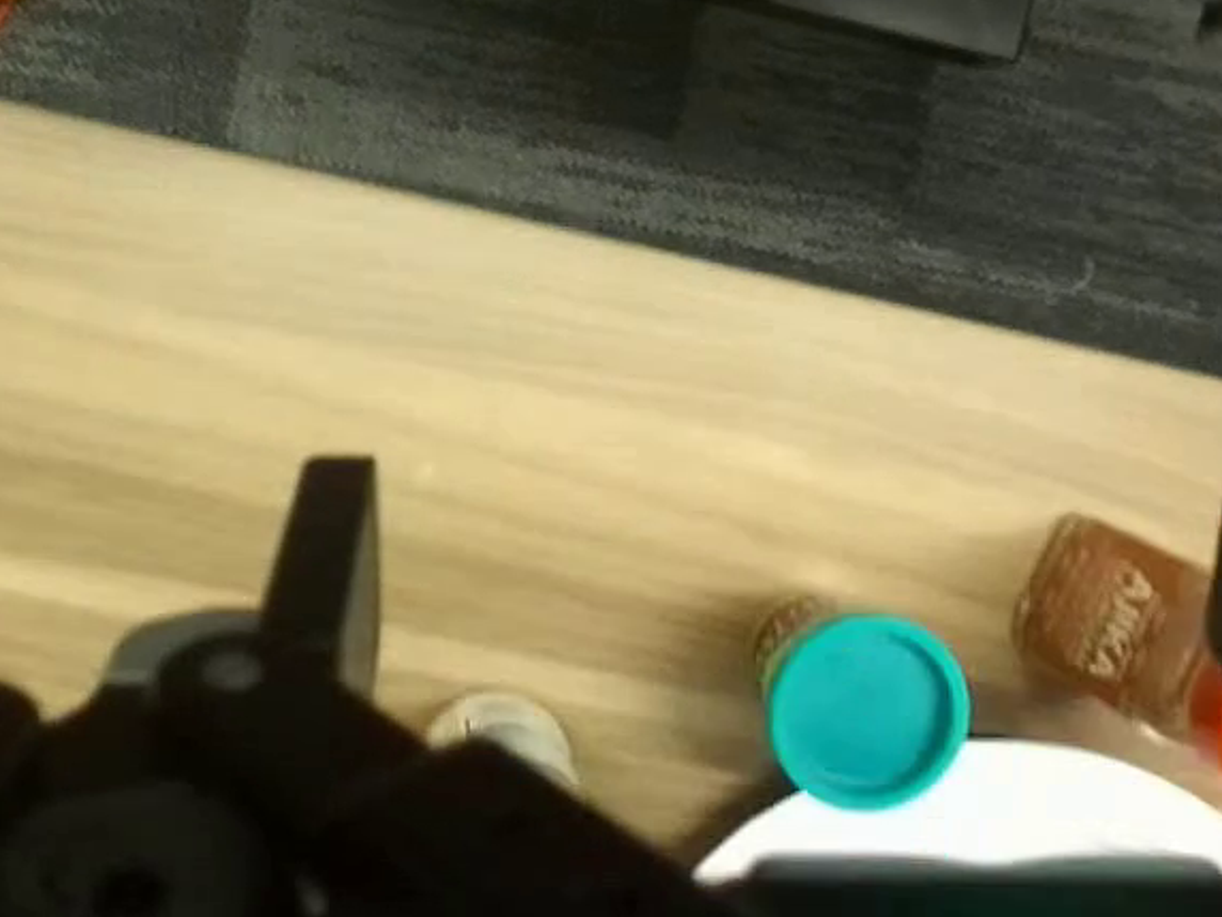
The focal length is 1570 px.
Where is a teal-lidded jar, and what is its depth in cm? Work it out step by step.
Position in the image: (855, 670)
Edge pixels: (760, 685), (964, 735)
Span in the image = √((964 − 760)² + (735 − 685)²) = 210 px
True span ≈ 5.2 cm
Depth = focal length × true span / span in the image = 1570 × 5.2 / 210 = 38.9 cm
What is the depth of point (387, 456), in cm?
42.8
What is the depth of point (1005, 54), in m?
1.52
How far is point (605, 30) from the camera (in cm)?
154.1
